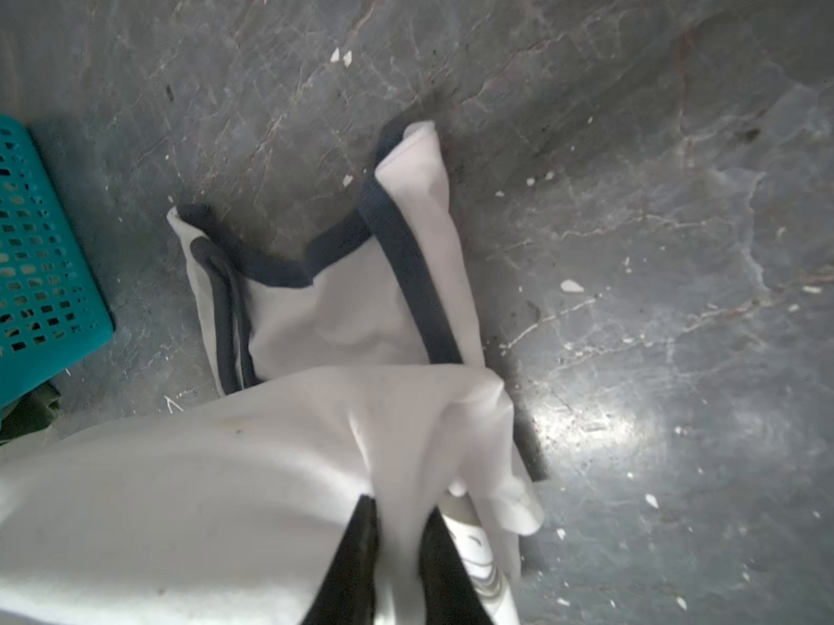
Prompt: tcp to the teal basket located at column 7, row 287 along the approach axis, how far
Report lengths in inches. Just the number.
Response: 7.3

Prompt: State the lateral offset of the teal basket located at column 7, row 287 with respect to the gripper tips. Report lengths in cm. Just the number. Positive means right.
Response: -29.3

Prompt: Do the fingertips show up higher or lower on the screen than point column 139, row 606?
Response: higher

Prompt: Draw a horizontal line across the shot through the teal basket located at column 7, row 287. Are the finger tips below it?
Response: yes

